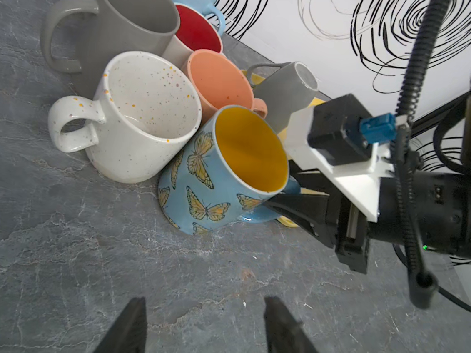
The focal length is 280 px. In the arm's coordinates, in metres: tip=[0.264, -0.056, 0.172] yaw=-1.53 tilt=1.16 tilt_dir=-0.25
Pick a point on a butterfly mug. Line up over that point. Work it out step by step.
Butterfly mug: at (199, 189)
Spot straight below the gripper: (80, 339)
Gap right in the picture ≈ 0.059 m
Gap up in the picture ≈ 0.102 m
Picture right, in the arm's axes = (cos(yaw), sin(yaw)) = (cos(-1.53), sin(-1.53)) = (0.041, -0.999)
Picture up, in the arm's axes = (-sin(yaw), cos(yaw)) = (0.999, 0.041)
Move = gap right × picture right + gap up × picture up = 0.059 × (0.041, -0.999) + 0.102 × (0.999, 0.041) = (0.104, -0.055) m
New position = tip + move = (0.264, -0.056) + (0.104, -0.055) = (0.368, -0.111) m
Length of the move = √(0.104² + (-0.055)²) = 0.118 m
Lined up already (within 0.02 m)? 0.118 ≥ 0.02, so no
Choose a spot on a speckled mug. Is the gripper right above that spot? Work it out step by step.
Speckled mug: at (147, 120)
Spot straight below the gripper: (80, 339)
Gap right in the picture ≈ 0.022 m
Gap up in the picture ≈ 0.196 m
Picture right, in the arm's axes = (cos(yaw), sin(yaw)) = (cos(-1.53), sin(-1.53)) = (0.041, -0.999)
Picture up, in the arm's axes = (-sin(yaw), cos(yaw)) = (0.999, 0.041)
Move = gap right × picture right + gap up × picture up = 0.022 × (0.041, -0.999) + 0.196 × (0.999, 0.041) = (0.197, -0.014) m
New position = tip + move = (0.264, -0.056) + (0.197, -0.014) = (0.461, -0.070) m
Length of the move = √(0.197² + (-0.014)²) = 0.197 m
Lined up (within 0.02 m)? 0.197 ≥ 0.02, so no
